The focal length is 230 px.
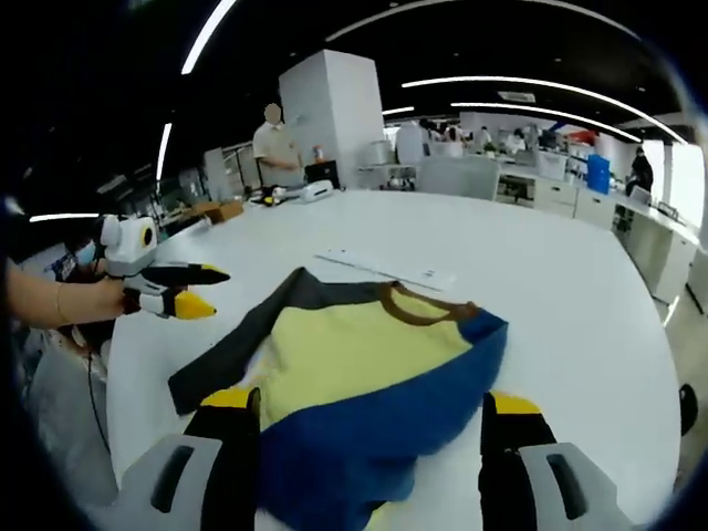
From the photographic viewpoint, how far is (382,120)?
10.181 ft

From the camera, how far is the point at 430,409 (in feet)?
0.491

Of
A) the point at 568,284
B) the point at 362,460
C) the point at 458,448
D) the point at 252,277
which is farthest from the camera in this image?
the point at 252,277

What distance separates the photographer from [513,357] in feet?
0.712

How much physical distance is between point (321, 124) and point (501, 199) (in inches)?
113.92

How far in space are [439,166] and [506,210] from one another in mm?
520

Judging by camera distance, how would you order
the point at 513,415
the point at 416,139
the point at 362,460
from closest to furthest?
the point at 513,415
the point at 362,460
the point at 416,139

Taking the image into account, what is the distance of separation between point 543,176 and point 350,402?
92.59 inches

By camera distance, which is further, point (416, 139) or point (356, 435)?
point (416, 139)

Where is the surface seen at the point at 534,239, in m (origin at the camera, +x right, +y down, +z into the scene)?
(0.405, -0.105, 0.449)

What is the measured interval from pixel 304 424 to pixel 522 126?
6.557 meters

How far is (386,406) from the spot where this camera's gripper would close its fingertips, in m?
0.040

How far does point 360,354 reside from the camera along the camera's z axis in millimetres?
256

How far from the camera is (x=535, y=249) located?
1.339 feet

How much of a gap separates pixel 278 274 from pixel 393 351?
0.312 metres

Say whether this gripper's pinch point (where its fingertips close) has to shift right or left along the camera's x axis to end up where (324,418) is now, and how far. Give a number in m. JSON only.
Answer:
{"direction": "left", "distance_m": 0.038}

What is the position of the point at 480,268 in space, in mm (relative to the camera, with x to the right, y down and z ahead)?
(203, -27, 378)

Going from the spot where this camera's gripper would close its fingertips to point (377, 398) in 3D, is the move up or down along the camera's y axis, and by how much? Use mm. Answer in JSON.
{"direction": "down", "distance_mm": 29}

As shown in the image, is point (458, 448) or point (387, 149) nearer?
point (458, 448)

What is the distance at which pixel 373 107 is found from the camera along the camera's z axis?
114.90 inches

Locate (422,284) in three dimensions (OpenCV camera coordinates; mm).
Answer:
(89, 2, 362)

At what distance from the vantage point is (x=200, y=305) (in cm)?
20.0

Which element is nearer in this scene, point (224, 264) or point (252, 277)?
point (252, 277)

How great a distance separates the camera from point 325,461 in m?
0.108

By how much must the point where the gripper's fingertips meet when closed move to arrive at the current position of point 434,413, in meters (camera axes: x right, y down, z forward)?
(0.039, 0.039, 0.020)

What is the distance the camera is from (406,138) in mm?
2200

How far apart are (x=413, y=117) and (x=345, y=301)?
641.8 cm
